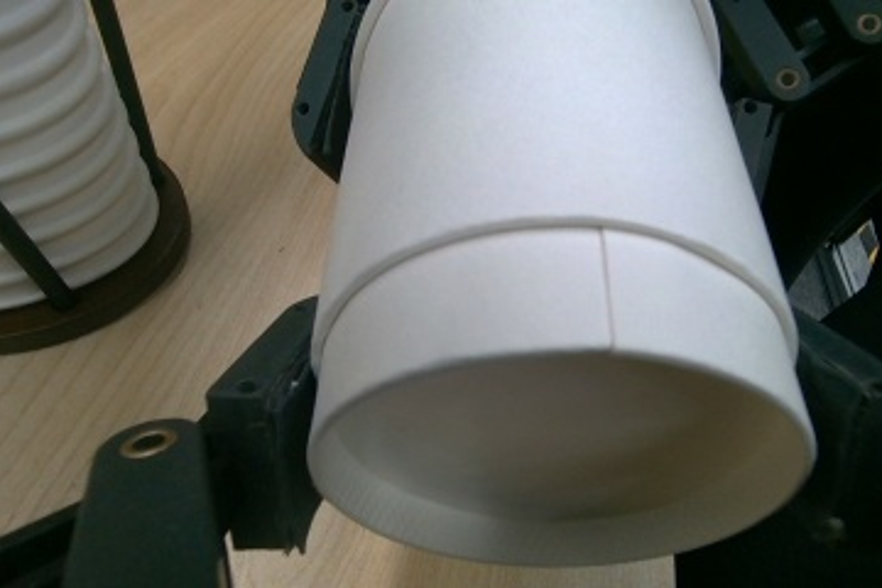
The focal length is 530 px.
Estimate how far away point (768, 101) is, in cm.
11.6
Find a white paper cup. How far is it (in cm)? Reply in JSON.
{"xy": [623, 447], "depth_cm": 7.5}
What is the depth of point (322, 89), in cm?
12.3
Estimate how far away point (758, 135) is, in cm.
11.5
